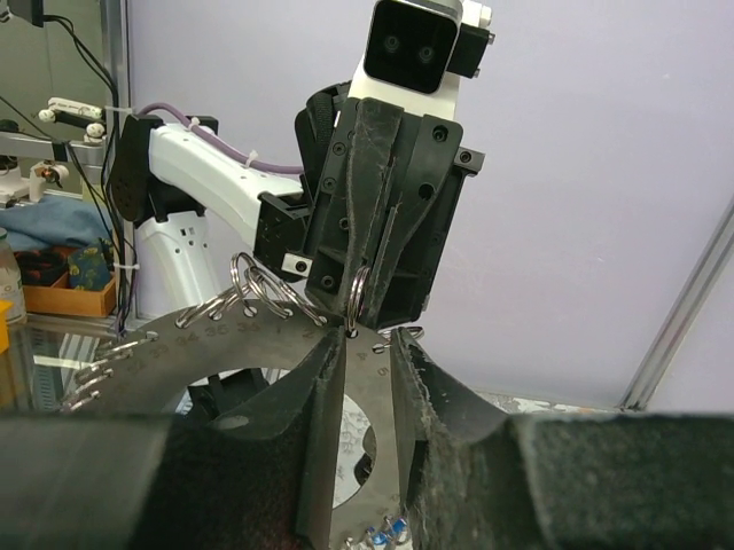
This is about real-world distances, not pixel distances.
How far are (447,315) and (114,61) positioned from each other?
2.220 feet

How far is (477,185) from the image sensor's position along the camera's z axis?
29.35 inches

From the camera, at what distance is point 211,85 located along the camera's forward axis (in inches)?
26.68

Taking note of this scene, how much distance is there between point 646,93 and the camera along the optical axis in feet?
2.25

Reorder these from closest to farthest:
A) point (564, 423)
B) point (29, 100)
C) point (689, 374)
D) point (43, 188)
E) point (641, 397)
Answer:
point (564, 423)
point (689, 374)
point (641, 397)
point (43, 188)
point (29, 100)

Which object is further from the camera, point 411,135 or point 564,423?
point 411,135

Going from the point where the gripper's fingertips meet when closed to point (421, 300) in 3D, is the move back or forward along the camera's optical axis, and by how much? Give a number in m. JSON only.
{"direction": "forward", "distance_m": 0.083}

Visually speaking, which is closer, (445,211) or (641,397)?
(445,211)

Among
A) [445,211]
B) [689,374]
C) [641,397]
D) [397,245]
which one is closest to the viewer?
[397,245]

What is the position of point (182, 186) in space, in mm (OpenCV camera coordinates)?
(-184, -92, 438)

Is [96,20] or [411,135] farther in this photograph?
[96,20]

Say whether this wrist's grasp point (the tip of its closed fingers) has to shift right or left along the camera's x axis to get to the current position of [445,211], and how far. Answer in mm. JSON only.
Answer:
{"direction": "right", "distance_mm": 39}

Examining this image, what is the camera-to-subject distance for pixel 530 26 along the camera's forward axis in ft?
2.13

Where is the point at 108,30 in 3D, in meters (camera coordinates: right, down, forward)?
(-0.371, -0.353, 0.627)

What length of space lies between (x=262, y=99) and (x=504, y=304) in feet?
1.80

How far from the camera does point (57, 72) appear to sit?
1.92 m

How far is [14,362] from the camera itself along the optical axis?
67.5 cm

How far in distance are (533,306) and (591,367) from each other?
0.20 m

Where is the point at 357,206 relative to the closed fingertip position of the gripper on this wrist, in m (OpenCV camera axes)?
(-0.005, -0.049, 0.039)

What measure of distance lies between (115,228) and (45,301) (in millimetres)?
190

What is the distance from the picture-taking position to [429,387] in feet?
0.30

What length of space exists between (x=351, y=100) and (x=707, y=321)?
0.86 m

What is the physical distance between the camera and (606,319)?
856mm

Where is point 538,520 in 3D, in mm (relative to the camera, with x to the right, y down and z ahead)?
(11, 16, 29)

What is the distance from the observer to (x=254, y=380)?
0.52 meters

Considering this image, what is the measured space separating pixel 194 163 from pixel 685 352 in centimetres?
89.6

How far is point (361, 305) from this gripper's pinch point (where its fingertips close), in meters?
0.01
